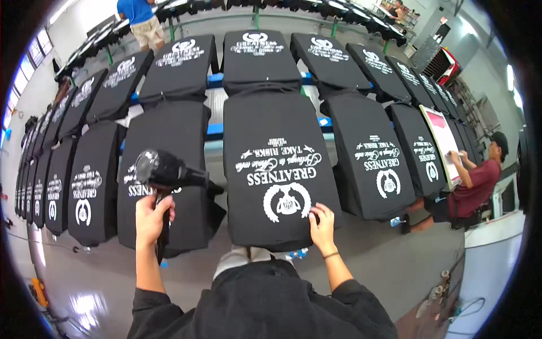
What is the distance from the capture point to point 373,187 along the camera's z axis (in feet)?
2.159

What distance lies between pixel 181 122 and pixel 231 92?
0.910ft

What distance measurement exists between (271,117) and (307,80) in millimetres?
454

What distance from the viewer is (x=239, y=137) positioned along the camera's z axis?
66.5 cm

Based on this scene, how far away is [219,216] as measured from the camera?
27.79 inches

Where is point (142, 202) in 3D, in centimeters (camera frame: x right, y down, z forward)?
(-25.8, 6.8, 29.3)

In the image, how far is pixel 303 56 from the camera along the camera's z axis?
96.5cm

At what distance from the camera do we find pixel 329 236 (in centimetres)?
48.1

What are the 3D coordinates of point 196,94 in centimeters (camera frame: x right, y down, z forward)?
(-33.8, -36.5, 73.8)

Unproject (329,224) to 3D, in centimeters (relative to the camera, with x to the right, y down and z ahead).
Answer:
(19.6, 17.1, 49.9)

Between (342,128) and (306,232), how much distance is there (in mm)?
483

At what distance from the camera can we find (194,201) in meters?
0.585

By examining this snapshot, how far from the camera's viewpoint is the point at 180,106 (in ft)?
2.297

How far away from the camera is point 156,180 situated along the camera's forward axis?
0.280m

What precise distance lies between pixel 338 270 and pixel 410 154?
2.693 ft

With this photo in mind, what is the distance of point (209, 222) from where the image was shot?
61.6 cm
